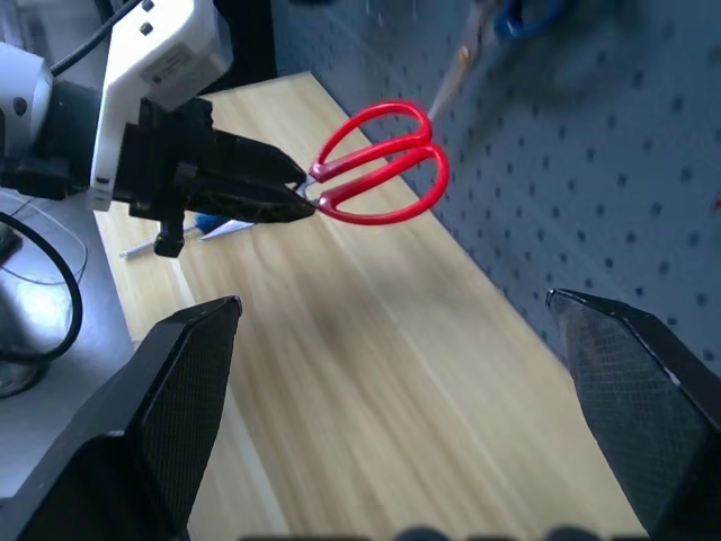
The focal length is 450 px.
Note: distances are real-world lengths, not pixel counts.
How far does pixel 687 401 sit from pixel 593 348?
0.082 feet

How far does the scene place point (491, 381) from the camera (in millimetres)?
345

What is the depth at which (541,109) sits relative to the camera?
0.28 m

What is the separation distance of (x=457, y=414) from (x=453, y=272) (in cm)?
13.3

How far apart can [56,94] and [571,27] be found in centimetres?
26.3

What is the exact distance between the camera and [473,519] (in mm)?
286

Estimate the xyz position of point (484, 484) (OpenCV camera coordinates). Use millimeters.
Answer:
(88, 145, 299)

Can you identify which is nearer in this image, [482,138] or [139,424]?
[139,424]

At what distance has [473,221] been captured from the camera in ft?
1.28

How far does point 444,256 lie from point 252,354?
196mm

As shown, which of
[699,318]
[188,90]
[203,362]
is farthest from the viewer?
[699,318]

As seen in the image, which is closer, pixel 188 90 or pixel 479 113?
pixel 188 90

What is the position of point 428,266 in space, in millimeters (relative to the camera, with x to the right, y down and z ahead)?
(68, -3, 412)

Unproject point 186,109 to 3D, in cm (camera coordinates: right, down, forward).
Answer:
(-8.4, -7.9, 22.0)

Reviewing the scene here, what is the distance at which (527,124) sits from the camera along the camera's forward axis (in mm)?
298

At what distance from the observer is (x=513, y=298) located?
38.1 centimetres

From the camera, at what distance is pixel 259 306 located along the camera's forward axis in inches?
14.86

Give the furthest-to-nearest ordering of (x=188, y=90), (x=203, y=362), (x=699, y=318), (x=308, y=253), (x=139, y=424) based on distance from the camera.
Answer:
(x=308, y=253)
(x=699, y=318)
(x=188, y=90)
(x=203, y=362)
(x=139, y=424)

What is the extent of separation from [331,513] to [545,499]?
0.467 feet

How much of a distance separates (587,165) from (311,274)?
233mm

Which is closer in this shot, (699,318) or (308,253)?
(699,318)

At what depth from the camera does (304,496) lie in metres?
0.29

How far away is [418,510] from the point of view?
0.29m
